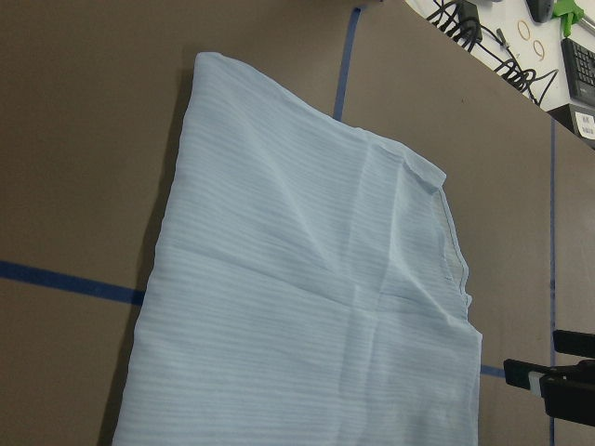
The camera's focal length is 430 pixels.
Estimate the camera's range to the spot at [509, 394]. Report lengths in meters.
0.493 m

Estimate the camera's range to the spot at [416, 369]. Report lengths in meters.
0.417 m

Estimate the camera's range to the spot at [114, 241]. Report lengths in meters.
0.290 m

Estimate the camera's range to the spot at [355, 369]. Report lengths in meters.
0.377 m

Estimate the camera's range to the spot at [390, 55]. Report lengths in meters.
0.481 m

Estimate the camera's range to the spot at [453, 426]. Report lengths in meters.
0.433 m

